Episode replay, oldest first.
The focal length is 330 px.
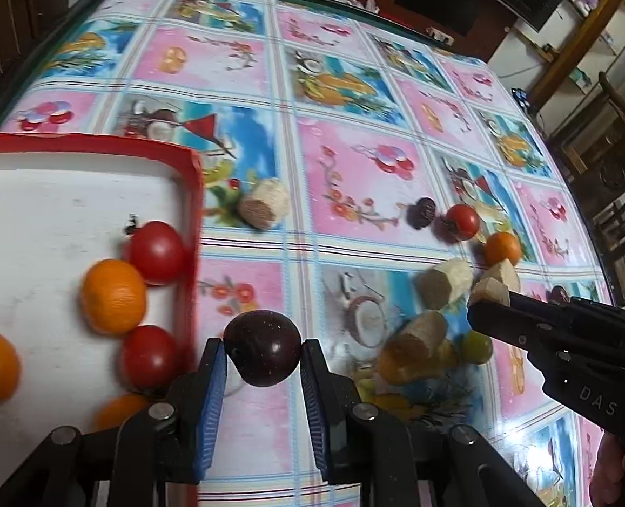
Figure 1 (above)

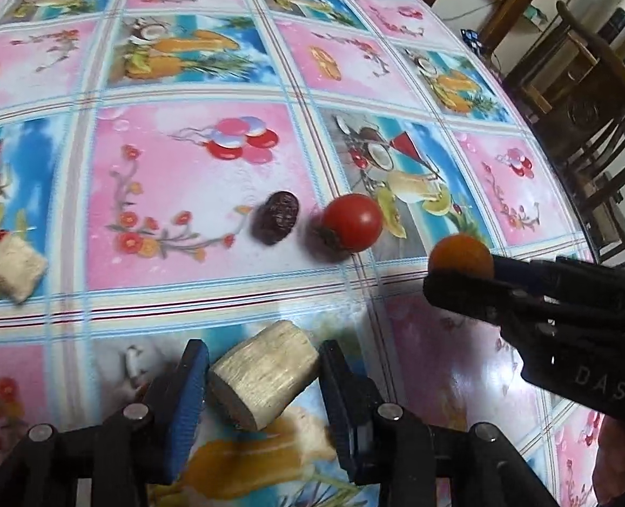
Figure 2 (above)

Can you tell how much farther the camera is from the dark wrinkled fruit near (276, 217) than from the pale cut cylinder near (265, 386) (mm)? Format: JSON {"value_mm": 55}
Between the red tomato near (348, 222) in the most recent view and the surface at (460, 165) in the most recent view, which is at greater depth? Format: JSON {"value": "surface at (460, 165) in the most recent view"}
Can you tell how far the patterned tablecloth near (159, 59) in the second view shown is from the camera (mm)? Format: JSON {"value_mm": 196}
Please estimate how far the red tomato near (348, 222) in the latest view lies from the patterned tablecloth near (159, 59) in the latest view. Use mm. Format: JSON {"value_mm": 183}
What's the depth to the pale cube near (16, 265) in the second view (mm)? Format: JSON {"value_mm": 95}
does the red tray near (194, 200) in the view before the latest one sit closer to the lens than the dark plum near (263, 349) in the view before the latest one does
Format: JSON {"value": false}
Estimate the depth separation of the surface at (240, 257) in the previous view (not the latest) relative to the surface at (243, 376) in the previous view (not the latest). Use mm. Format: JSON {"value_mm": 80}
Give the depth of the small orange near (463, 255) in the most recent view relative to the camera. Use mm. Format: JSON {"value_mm": 148}
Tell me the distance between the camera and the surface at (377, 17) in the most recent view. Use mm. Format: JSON {"value_mm": 358}
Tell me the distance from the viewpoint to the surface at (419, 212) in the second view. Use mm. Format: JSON {"value_mm": 215}
